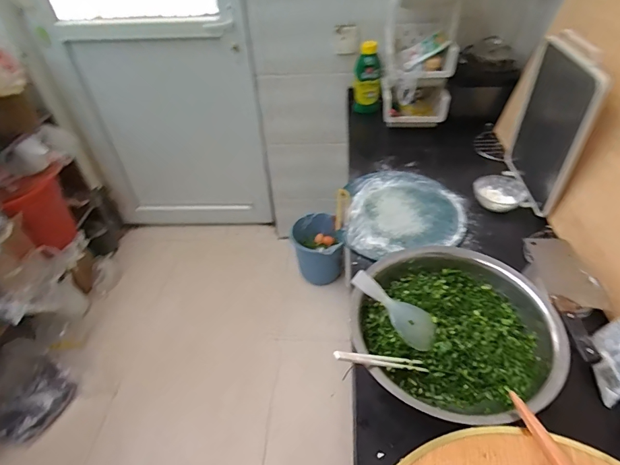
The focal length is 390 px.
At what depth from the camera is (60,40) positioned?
144.1 centimetres

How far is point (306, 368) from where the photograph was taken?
1592 millimetres

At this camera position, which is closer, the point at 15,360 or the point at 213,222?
the point at 15,360

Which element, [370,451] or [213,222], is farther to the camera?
[213,222]

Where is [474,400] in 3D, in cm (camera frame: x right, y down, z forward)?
(27.7, 28.4, 65.6)

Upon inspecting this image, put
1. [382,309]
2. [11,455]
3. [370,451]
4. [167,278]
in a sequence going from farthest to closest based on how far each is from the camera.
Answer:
1. [167,278]
2. [11,455]
3. [382,309]
4. [370,451]

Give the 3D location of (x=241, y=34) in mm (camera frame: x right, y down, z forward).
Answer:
(-269, -777, 1528)

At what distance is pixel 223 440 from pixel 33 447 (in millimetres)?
633

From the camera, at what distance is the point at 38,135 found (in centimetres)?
152.8

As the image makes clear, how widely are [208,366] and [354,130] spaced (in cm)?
115.3

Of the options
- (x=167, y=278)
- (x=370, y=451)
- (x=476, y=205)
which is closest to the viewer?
(x=370, y=451)

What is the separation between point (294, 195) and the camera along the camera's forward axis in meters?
1.946

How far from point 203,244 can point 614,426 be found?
6.096ft

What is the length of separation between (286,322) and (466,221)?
1020 mm

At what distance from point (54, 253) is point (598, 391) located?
1.684 metres

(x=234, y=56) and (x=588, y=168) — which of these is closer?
(x=588, y=168)

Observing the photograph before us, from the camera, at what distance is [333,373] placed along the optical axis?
151.4 centimetres

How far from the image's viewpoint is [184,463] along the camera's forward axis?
137.6 centimetres

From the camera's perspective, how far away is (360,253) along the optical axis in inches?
36.89

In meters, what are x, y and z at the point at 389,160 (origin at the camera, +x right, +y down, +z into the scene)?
(0.257, -0.233, 1.249)

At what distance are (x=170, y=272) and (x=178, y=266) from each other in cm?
5.2

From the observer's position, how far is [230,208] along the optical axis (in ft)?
7.180

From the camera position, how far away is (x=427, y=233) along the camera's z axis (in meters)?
0.961
